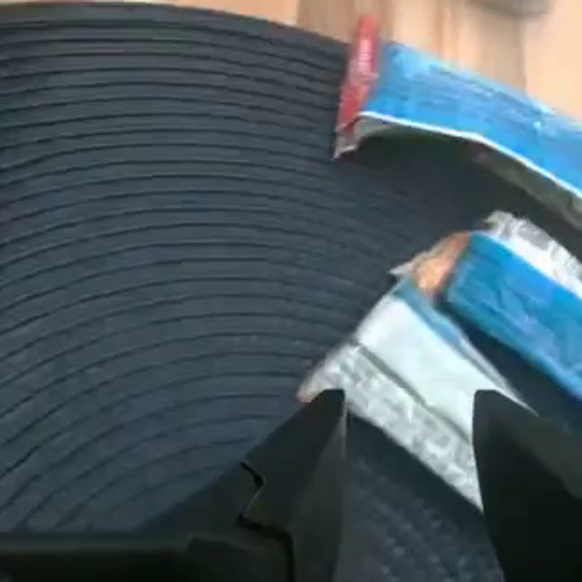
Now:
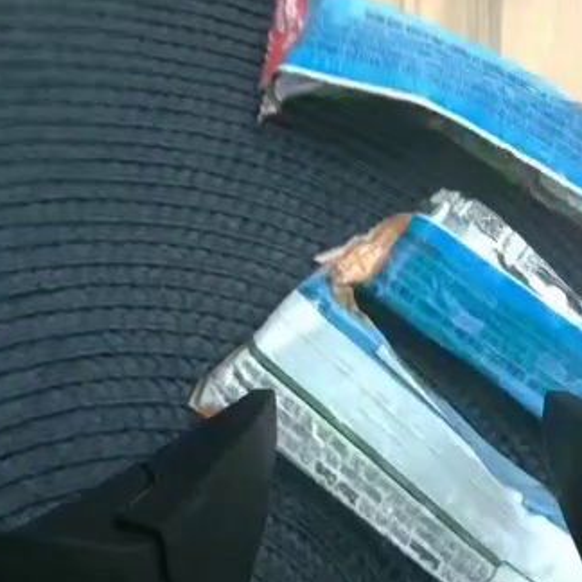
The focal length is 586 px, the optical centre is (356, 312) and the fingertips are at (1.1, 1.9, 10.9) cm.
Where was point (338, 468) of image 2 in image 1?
[430, 442]
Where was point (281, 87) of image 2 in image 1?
[358, 129]
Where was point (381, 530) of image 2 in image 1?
[466, 495]
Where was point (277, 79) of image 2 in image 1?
[356, 123]
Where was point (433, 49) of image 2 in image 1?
[485, 96]
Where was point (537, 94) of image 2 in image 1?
[568, 131]
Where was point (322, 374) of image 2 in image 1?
[414, 363]
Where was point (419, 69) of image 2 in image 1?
[475, 113]
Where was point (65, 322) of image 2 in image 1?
[190, 327]
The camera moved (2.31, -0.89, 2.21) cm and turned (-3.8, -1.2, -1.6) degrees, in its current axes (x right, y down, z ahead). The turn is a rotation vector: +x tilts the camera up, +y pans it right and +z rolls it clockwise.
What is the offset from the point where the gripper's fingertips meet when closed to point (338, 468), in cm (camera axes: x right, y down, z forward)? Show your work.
Match in image 1: (430, 442)
Lens distortion: small
Without the rotation = (430, 442) rotated by (3.8, 1.2, 1.6) degrees = (438, 404)
Shift in x = 438 − 338 = 100 px
Pixels from centre = 438 − 356 = 82 px
Depth = (focal length × move right − pixels from centre × move ahead) ÷ shift = (586 × 2.31 − 82 × 2.21) ÷ 100 = (1353.66 − 181.22) ÷ 100 = 1172.44 ÷ 100 = 11.7 cm
Right of the camera = (x − centre x) × depth ÷ focal length = (338 − 356) × 11.7 ÷ 586 = -0.4 cm
Down from the camera = (y − centre y) × depth ÷ focal length = (468 − 312) × 11.7 ÷ 586 = 3.1 cm
From the fingertips = (right, down, depth) − fingertips = (-0.4, 3.1, 11.7) − (1.1, 1.9, 10.9) = (-1.5, 1.2, 0.8) cm
Between the fingers? maybe
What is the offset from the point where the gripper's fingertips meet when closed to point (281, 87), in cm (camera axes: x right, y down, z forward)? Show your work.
Match in image 1: (358, 129)
Lens distortion: small
Without the rotation = (358, 129) rotated by (3.8, 1.2, 1.6) degrees = (376, 86)
Shift in x = 376 − 281 = 95 px
Pixels from centre = 376 − 356 = 20 px
Depth = (focal length × move right − pixels from centre × move ahead) ÷ shift = (586 × 2.31 − 20 × 2.21) ÷ 95 = (1353.66 − 44.2) ÷ 95 = 1309.46 ÷ 95 = 13.8 cm
Right of the camera = (x − centre x) × depth ÷ focal length = (281 − 356) × 13.8 ÷ 586 = -1.8 cm
Down from the camera = (y − centre y) × depth ÷ focal length = (87 − 312) × 13.8 ÷ 586 = -5.3 cm
From the fingertips = (right, down, depth) − fingertips = (-1.8, -5.3, 13.8) − (1.1, 1.9, 10.9) = (-2.9, -7.2, 2.9) cm
Between the fingers? no
